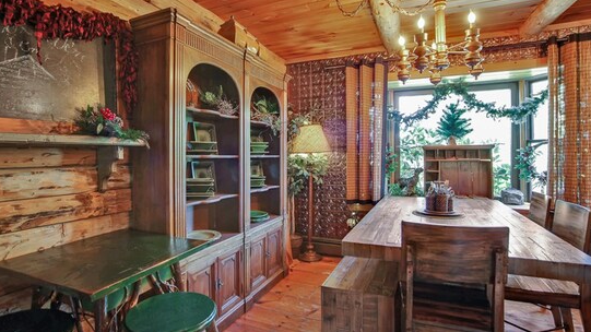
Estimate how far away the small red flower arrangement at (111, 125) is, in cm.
172.2
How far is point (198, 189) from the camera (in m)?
2.332
